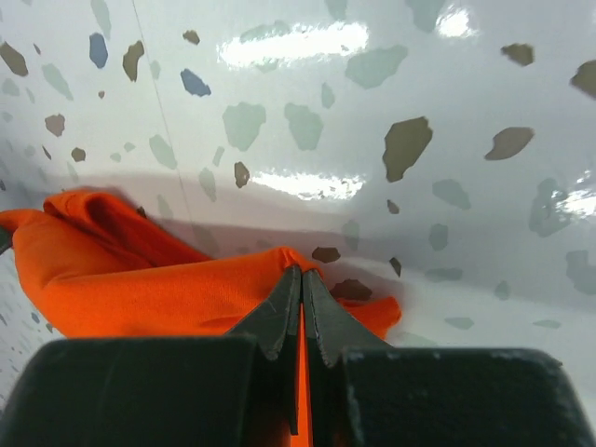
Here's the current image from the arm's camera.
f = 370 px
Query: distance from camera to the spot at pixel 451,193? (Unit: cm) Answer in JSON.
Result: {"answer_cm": 12.8}
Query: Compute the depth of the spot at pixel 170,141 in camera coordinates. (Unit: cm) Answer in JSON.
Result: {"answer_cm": 17.5}
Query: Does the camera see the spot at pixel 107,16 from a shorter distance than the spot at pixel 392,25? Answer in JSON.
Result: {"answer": false}
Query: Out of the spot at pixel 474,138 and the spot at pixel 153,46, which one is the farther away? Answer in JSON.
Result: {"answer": "spot at pixel 153,46"}
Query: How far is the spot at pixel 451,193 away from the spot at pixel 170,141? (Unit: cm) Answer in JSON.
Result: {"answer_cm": 12.8}
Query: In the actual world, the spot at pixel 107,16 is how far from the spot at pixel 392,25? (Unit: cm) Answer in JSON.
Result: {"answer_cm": 12.6}
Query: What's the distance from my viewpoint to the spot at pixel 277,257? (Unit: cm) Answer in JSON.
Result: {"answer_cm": 16.4}
